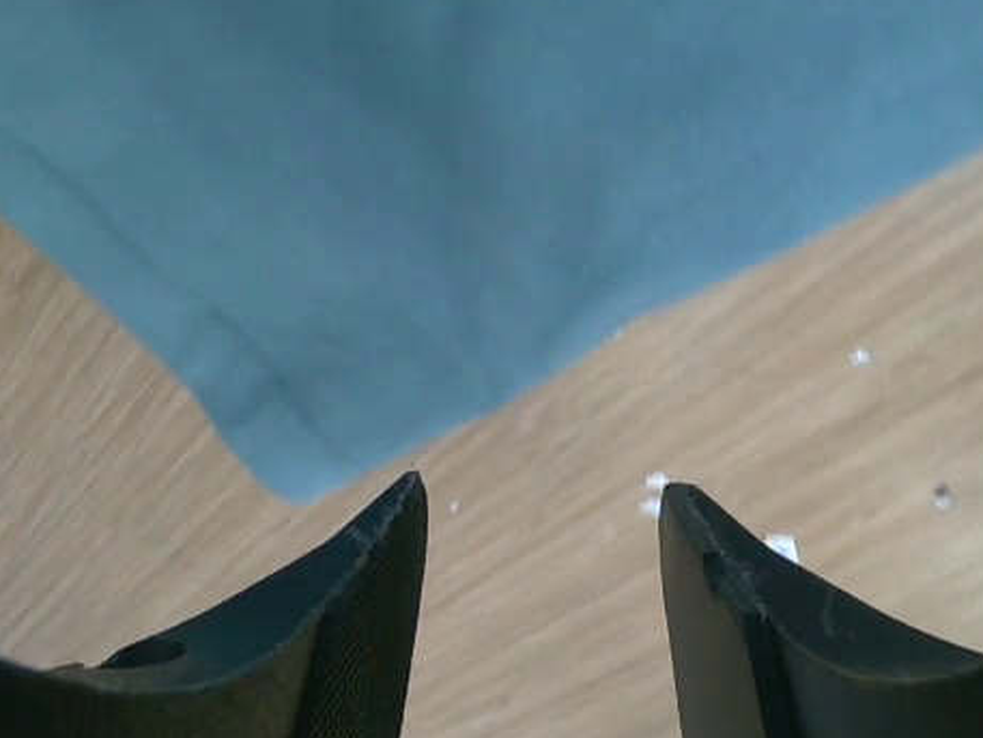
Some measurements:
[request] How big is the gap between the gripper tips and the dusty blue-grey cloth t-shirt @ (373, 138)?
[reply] 0.093 m
